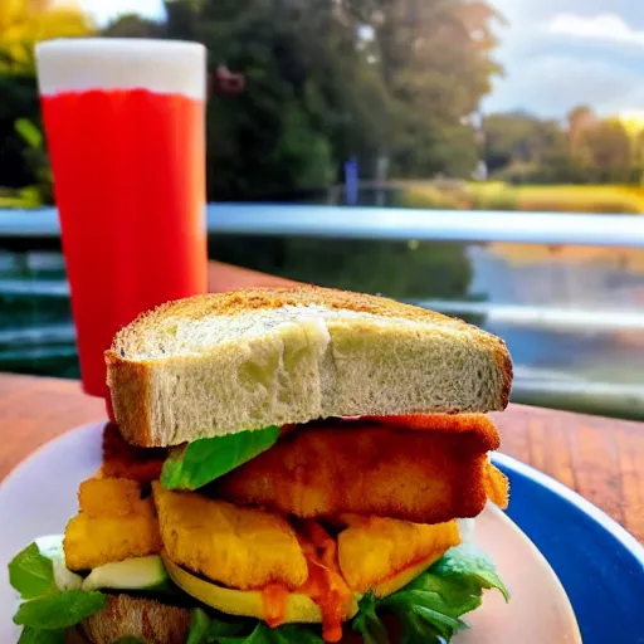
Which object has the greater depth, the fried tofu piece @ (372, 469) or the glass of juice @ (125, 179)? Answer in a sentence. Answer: Of the fried tofu piece @ (372, 469) and the glass of juice @ (125, 179), the more remote from the camera is the glass of juice.
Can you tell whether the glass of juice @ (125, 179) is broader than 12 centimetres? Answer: Nope
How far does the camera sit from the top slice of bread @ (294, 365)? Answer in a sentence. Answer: The range from the camera to the top slice of bread @ (294, 365) is 32.7 centimetres.
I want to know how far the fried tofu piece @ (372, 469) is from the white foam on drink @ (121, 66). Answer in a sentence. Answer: A string stretched from the fried tofu piece @ (372, 469) to the white foam on drink @ (121, 66) would measure 25.9 centimetres.
